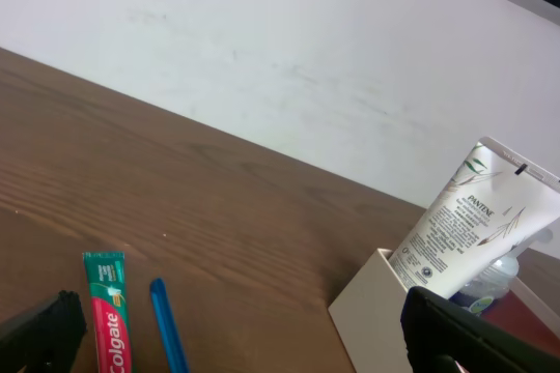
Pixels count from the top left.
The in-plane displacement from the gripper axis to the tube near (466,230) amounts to 18.0 cm right and 7.2 cm down.
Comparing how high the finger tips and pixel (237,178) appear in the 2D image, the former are lower.
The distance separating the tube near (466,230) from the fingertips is 24.5 cm.
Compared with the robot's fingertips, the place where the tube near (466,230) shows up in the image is higher.
